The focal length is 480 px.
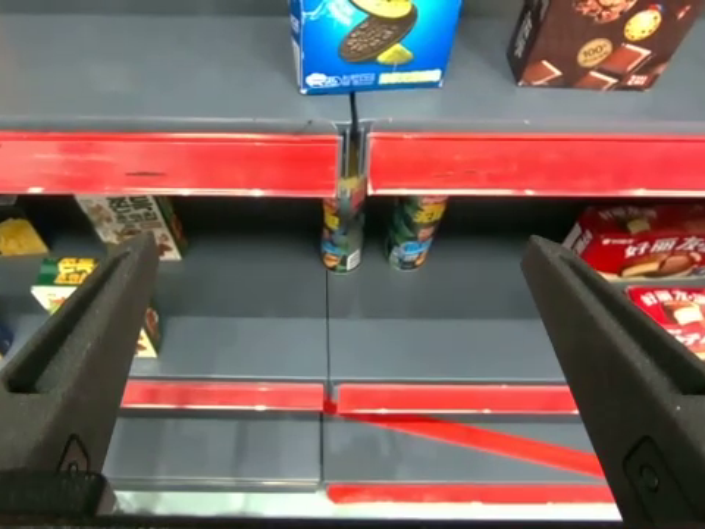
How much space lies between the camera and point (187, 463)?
2.872ft

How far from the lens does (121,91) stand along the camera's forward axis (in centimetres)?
31.6

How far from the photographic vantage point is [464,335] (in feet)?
2.156

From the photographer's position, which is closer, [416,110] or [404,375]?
[416,110]

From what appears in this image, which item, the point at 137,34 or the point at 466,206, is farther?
the point at 466,206

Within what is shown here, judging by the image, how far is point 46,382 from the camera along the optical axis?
0.075 metres

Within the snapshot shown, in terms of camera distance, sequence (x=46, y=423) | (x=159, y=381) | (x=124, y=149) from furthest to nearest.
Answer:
(x=159, y=381) → (x=124, y=149) → (x=46, y=423)

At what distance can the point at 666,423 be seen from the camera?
8.0 cm

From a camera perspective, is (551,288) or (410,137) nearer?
(551,288)

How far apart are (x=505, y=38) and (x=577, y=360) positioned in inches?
13.33

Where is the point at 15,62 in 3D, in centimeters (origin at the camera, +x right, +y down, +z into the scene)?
(-24.3, -14.7, 33.0)

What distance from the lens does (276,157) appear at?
1.028 ft

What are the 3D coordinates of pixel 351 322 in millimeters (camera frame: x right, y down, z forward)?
(0, 78, 657)

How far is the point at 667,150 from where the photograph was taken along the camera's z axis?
1.088 ft

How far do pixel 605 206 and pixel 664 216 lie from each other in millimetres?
72

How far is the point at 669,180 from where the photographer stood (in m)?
0.347

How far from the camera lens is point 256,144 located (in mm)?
306

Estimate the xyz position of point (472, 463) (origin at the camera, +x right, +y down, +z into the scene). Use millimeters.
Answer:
(220, 366, 908)

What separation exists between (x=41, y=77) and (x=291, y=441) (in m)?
0.756

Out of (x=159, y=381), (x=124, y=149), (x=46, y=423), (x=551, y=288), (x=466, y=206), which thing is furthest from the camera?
(x=466, y=206)

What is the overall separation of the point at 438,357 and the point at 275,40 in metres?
0.435

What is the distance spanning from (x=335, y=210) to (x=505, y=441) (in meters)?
0.591

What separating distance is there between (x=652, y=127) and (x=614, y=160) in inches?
1.10
